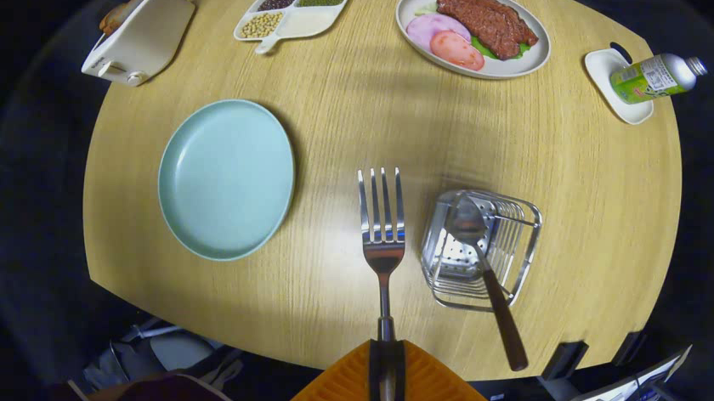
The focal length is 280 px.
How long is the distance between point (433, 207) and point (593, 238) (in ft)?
0.760

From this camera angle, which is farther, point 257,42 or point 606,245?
point 257,42

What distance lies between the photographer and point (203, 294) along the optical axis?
337 millimetres

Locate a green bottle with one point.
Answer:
[655, 77]

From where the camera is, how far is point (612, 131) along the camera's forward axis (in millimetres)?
259

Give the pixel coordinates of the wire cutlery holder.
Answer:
(456,256)

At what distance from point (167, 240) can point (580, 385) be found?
1.193 meters

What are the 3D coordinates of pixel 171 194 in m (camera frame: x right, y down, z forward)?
(-0.255, -0.017, 0.322)

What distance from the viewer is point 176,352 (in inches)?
25.62

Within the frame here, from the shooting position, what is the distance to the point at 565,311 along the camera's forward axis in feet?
0.893

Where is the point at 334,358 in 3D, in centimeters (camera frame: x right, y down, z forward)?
(-3.7, 24.1, 31.9)

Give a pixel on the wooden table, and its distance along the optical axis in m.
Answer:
[364,109], 0.304 m

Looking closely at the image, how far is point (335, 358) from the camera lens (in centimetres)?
31.8

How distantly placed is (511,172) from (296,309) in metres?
0.322

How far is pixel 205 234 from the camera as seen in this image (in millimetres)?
324

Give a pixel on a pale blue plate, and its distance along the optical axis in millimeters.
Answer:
(227, 177), 320 millimeters

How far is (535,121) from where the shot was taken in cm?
27.7

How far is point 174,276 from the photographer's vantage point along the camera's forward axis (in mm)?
343

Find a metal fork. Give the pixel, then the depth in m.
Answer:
[384,252], 0.152 m

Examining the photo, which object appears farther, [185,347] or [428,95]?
[185,347]

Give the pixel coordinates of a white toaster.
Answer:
[138,37]

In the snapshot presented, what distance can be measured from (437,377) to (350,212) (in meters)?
0.234

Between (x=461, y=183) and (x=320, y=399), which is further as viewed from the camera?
(x=461, y=183)
